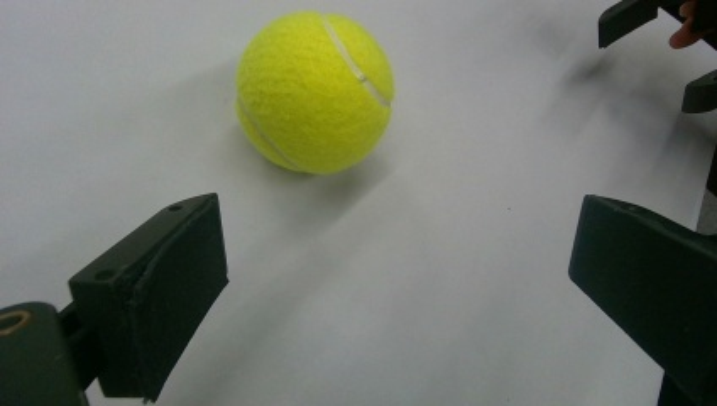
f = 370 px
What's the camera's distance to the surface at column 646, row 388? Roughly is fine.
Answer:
18 cm
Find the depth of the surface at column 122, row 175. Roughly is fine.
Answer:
16 cm
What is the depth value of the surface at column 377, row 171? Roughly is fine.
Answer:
19 cm
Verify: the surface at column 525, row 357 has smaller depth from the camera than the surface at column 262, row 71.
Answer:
no
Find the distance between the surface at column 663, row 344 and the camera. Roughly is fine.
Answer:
7 cm
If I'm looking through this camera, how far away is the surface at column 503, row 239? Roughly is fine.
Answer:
20 cm
